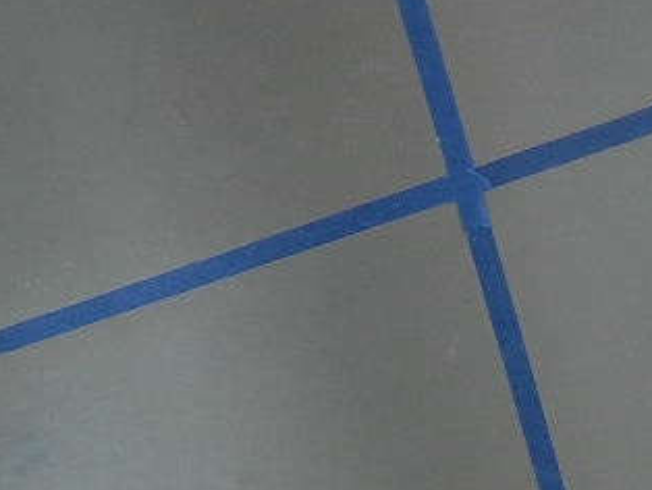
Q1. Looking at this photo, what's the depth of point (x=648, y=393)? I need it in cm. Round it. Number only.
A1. 40

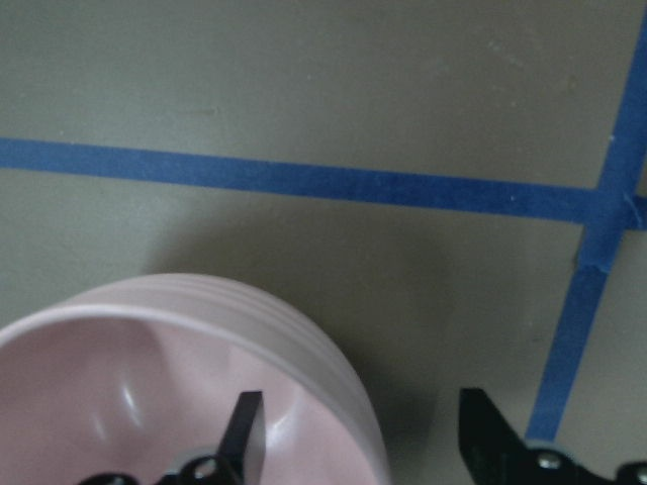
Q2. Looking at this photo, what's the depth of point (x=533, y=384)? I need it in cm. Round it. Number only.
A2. 15

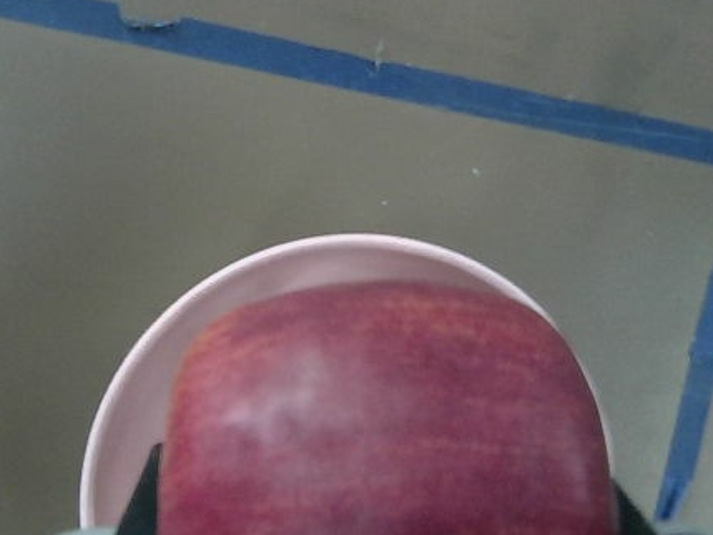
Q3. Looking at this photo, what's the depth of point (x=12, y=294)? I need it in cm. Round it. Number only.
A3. 21

